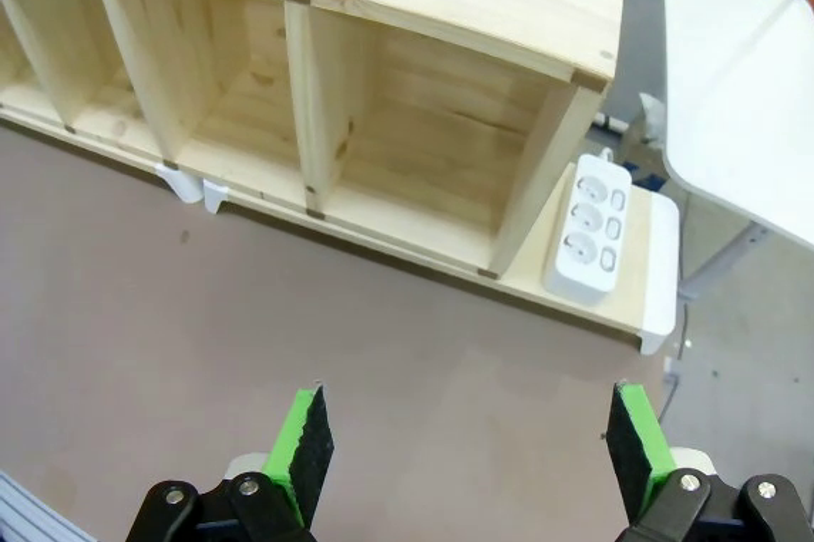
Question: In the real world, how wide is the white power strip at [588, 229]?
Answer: Approximately 68 mm.

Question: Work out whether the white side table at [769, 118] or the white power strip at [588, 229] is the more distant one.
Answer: The white side table.

